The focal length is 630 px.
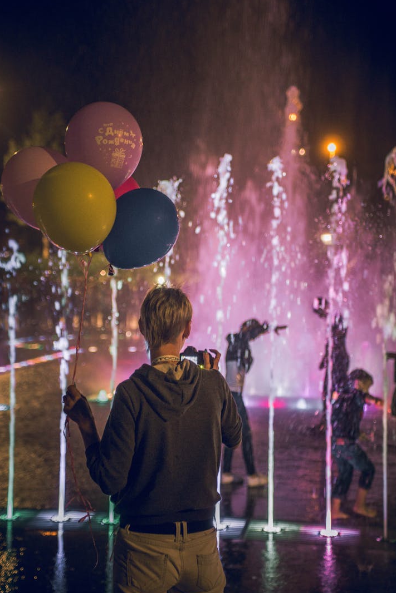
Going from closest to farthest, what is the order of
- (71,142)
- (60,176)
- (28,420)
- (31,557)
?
(60,176) → (71,142) → (31,557) → (28,420)

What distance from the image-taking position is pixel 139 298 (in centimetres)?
4806

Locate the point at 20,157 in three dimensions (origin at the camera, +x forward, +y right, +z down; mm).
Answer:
(3606, -1019, -800)

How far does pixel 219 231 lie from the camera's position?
19.2 metres

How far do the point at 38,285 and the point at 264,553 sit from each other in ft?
114

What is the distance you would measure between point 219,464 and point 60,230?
1.42 metres

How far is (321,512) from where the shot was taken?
221 inches

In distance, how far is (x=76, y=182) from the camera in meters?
2.98

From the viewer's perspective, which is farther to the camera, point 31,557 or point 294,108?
point 294,108

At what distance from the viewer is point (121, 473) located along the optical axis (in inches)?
83.2

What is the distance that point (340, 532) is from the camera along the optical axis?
200 inches

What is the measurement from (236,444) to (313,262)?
16.1 m

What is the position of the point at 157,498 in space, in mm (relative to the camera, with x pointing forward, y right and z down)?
(2130, -138, 684)

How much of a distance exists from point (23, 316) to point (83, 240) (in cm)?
3700

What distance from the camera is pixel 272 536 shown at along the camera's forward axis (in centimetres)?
497

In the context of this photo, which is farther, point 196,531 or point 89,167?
point 89,167

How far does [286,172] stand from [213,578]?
17.4m

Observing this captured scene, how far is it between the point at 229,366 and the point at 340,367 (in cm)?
252

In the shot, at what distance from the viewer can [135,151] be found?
383 cm

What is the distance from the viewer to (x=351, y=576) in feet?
13.8

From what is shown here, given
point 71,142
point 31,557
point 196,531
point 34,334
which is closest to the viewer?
point 196,531

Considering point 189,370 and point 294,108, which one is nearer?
point 189,370

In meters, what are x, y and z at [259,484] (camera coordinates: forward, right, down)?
(6.33, 0.62, 1.89)
